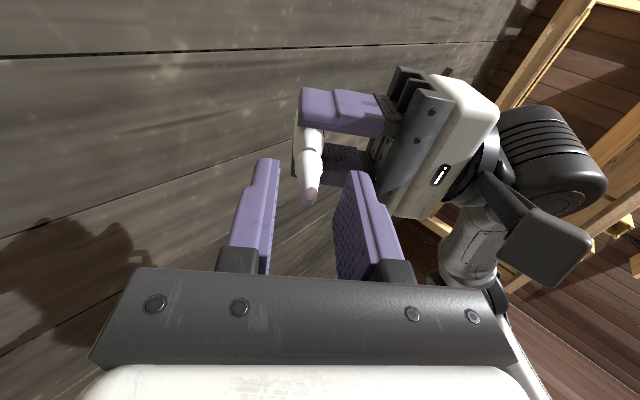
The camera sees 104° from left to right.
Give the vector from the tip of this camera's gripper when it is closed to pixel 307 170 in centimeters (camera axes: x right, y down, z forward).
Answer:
(-0.1, -1.3, 0.4)

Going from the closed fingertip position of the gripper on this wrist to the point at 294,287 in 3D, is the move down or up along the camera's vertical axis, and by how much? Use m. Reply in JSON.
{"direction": "down", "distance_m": 0.025}

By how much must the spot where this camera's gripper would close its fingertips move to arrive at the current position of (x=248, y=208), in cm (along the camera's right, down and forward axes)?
(-1.9, 0.6, -4.2)

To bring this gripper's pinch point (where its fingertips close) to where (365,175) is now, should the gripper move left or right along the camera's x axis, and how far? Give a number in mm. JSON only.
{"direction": "right", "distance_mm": 27}

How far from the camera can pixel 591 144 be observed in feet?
5.018

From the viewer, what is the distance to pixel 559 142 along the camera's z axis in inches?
6.73

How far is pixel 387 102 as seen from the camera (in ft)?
0.551

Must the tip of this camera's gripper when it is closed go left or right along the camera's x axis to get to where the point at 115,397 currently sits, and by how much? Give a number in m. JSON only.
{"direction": "left", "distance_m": 0.029}

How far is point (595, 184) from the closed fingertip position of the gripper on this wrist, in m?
0.183

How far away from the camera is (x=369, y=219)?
0.098 m

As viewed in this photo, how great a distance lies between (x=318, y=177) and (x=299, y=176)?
0.034 ft

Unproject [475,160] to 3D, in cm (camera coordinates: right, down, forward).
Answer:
(10.1, -2.6, 16.4)

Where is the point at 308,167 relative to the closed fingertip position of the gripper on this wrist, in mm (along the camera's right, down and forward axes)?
(0, -14, 5)

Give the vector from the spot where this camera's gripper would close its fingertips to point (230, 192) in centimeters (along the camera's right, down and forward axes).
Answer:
(-15.8, -1.1, 33.3)

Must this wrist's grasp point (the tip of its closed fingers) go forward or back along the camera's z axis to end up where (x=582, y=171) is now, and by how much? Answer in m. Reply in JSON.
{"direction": "forward", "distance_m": 0.027}

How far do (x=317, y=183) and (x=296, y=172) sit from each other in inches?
0.65

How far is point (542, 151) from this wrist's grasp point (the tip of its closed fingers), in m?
0.163

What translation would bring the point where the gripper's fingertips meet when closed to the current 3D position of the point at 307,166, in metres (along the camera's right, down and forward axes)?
(-0.001, -0.015, 0.006)

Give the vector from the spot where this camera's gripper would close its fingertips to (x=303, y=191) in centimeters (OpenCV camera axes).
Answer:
(-0.3, -0.1, -0.4)

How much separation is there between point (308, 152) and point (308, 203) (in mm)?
34
